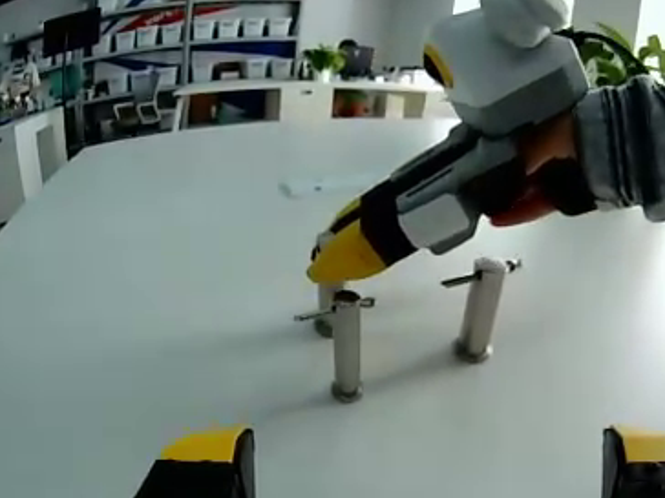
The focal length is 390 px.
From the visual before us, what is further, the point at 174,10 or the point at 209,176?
the point at 174,10

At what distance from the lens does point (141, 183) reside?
1.807 feet

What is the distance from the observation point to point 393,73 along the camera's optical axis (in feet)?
12.080

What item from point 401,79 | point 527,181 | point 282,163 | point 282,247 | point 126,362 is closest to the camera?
point 527,181

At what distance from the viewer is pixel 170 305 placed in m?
0.277

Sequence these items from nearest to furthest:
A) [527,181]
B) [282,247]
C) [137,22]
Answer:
1. [527,181]
2. [282,247]
3. [137,22]

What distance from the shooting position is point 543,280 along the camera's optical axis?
0.307m

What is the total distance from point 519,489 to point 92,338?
28.4 cm

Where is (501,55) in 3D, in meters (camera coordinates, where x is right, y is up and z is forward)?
(0.072, 0.090, 0.148)

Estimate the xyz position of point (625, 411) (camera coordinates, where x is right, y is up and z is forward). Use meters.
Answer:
(0.171, -0.100, 0.168)

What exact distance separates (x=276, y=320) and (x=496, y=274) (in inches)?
5.87

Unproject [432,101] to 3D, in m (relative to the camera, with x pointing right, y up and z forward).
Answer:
(0.814, 1.292, 3.105)

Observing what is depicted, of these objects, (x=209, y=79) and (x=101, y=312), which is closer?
(x=101, y=312)

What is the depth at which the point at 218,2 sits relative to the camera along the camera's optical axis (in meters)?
4.168

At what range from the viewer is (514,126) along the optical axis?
0.160 m

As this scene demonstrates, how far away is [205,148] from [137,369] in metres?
0.610

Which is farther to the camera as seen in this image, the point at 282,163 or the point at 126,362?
the point at 282,163

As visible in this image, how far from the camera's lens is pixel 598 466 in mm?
141

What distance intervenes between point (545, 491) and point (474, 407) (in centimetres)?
6.4

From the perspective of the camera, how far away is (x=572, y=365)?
8.29 inches

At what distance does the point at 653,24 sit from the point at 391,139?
2.478 m

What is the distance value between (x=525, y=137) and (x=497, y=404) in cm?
14.5

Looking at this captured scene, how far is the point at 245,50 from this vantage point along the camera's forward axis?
4.494m
